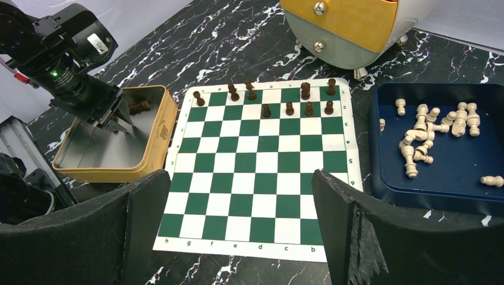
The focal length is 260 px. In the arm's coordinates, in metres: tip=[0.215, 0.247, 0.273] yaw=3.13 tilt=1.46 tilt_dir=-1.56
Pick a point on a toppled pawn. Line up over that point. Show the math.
Toppled pawn: pixel (200, 101)
Going straight down, the gripper lands at: (282, 255)
Error right in the picture ≈ -0.142 m
Error up in the picture ≈ 0.297 m
Picture right, in the arm's axes = (cos(yaw), sin(yaw)) = (cos(3.13), sin(3.13)) = (-1.000, 0.012)
Picture up, in the arm's axes = (-sin(yaw), cos(yaw)) = (-0.012, -1.000)
Move = error right * picture right + error up * picture up = -0.142 * (-1.000, 0.012) + 0.297 * (-0.012, -1.000) = (0.138, -0.299) m
New position = tip + move = (0.215, 0.247) + (0.138, -0.299) = (0.353, -0.052) m
Length of the move = sqrt(0.138^2 + (-0.299)^2) = 0.329 m
Already lined up (within 0.02 m)? 0.329 >= 0.02, so no
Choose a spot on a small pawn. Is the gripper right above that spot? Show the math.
Small pawn: pixel (399, 102)
Going straight down, the gripper lands at: (282, 255)
Error right in the picture ≈ 0.217 m
Error up in the picture ≈ 0.228 m
Picture right, in the arm's axes = (cos(yaw), sin(yaw)) = (cos(3.13), sin(3.13)) = (-1.000, 0.012)
Picture up, in the arm's axes = (-sin(yaw), cos(yaw)) = (-0.012, -1.000)
Move = error right * picture right + error up * picture up = 0.217 * (-1.000, 0.012) + 0.228 * (-0.012, -1.000) = (-0.220, -0.225) m
New position = tip + move = (0.215, 0.247) + (-0.220, -0.225) = (-0.005, 0.022) m
Length of the move = sqrt((-0.220)^2 + (-0.225)^2) = 0.315 m
Lined up (within 0.02 m)? 0.315 >= 0.02, so no
